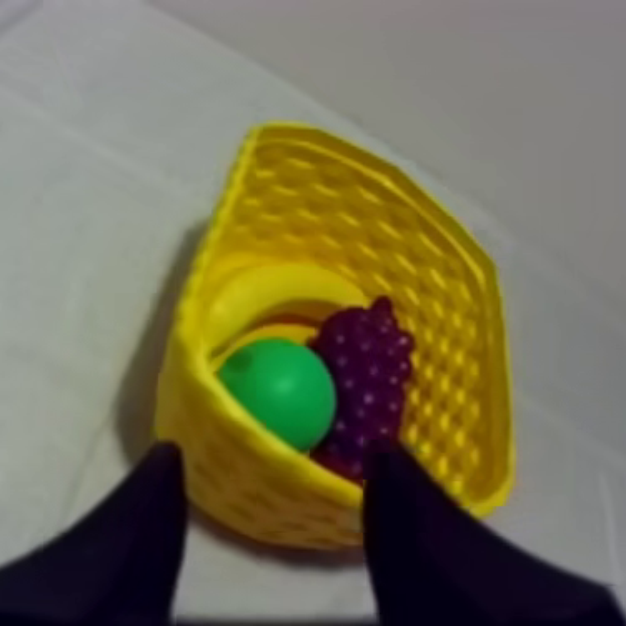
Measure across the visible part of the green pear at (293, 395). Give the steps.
Real size ≈ 6.0 cm
Edges: (243, 345), (328, 430)
Size in the image = √((328 − 243)² + (430 − 345)²) = 120 px
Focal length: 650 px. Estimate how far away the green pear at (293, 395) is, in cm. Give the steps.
Depth = focal length × real size / size in the image = 650 × 6.0 / 120 = 32.5 cm
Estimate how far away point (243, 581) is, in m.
0.300
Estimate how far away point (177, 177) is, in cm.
43.6
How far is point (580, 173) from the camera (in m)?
0.591
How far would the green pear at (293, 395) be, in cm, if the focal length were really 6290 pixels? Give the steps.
Depth = focal length × real size / size in the image = 6290 × 6.0 / 120 = 314.5 cm
